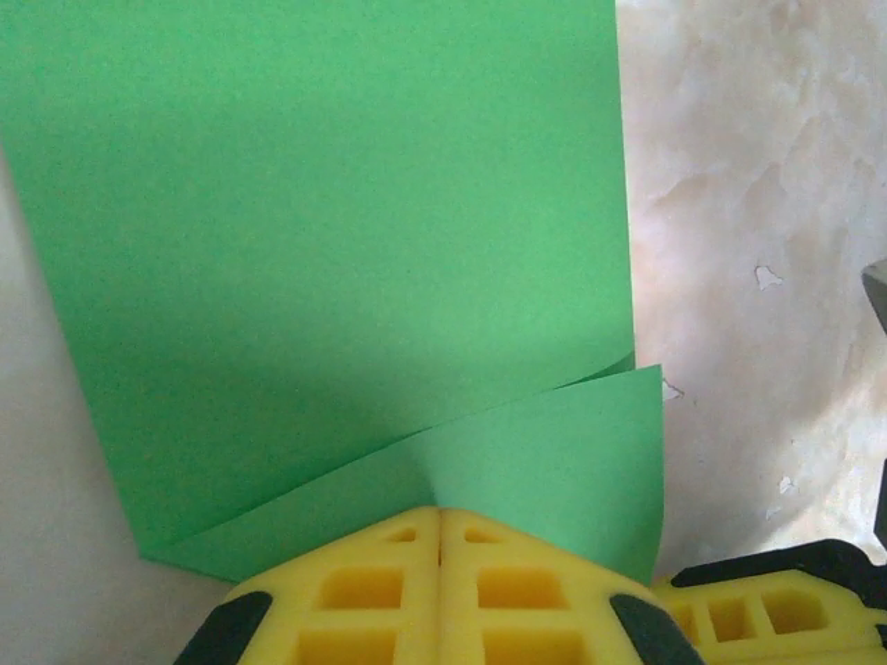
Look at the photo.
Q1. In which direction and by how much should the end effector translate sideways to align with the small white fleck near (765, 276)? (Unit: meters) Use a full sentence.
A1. The side-to-side move that centers the gripper on the small white fleck near (765, 276) is 0.092 m to the right.

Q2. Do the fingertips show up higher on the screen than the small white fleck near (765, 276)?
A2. No.

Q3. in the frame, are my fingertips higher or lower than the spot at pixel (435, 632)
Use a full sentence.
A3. In the frame, the fingertips appear higher than the spot at pixel (435, 632).

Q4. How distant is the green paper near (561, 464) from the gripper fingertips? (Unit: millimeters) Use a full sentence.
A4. Measured from the fingertips, the green paper near (561, 464) is 33 mm away.

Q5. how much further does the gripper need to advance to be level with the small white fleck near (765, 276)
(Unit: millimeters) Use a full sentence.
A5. For the fingertips to be even with the small white fleck near (765, 276), the arm must advance 76 mm.

